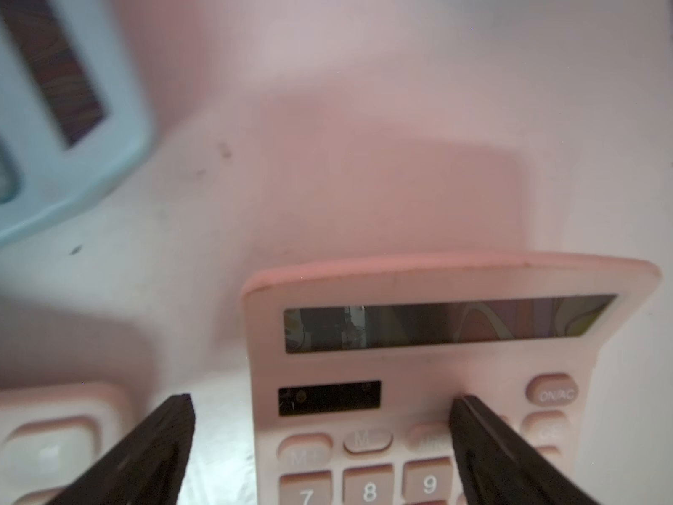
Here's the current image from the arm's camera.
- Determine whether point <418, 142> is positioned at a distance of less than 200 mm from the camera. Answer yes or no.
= yes
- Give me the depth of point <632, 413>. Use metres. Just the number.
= 0.134
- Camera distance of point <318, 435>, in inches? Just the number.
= 3.4
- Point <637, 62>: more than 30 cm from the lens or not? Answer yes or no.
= no
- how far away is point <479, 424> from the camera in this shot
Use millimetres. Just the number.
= 77
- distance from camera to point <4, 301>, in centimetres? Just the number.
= 9.4
